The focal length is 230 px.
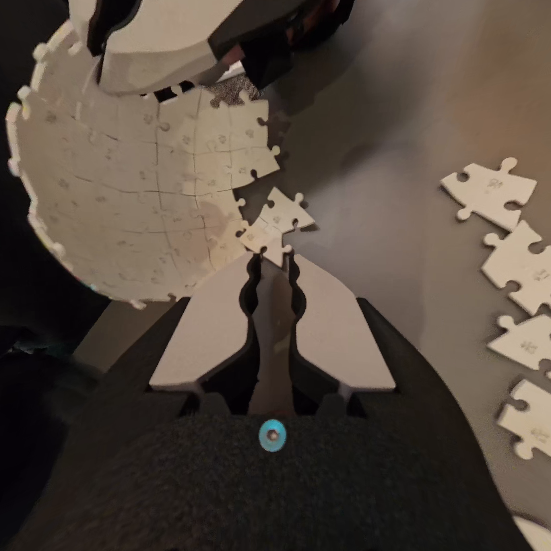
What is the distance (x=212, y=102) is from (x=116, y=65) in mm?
52

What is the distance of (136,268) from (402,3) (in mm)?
234

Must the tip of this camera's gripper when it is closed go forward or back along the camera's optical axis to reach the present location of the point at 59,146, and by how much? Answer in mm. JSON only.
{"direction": "back", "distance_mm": 40}

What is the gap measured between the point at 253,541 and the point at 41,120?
152mm

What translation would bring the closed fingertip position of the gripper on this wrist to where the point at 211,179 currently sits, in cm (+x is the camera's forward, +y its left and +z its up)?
(1.9, 4.4, 5.7)

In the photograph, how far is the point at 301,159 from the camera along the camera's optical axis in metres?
0.17

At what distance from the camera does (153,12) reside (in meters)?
0.09

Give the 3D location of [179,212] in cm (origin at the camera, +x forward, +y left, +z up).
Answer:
(15.9, 6.6, 4.3)

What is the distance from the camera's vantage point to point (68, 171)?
0.11 metres

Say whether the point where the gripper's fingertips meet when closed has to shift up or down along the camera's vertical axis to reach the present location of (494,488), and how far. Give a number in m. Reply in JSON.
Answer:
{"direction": "down", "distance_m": 0.053}

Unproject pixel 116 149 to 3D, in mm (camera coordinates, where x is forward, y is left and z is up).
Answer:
(126, 86, 69)

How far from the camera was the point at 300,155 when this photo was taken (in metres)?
0.17

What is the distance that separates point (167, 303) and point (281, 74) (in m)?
0.18

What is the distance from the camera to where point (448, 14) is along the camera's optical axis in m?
0.14

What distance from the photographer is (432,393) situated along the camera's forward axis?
0.06m

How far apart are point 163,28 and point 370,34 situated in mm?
140

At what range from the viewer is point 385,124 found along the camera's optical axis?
0.470 ft

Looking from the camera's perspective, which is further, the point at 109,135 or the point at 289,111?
the point at 289,111

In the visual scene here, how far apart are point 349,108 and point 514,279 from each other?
0.14 metres

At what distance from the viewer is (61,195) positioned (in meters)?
0.10

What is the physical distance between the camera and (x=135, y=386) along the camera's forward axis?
2.43 inches

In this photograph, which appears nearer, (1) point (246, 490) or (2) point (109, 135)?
(1) point (246, 490)

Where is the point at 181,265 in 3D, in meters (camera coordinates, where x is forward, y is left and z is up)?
(0.155, 0.063, 0.007)

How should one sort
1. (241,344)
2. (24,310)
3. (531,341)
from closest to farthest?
(241,344) → (531,341) → (24,310)

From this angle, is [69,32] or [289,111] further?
[289,111]

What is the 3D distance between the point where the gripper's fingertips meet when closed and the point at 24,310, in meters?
0.25

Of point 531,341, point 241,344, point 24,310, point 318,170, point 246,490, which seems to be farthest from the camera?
point 24,310
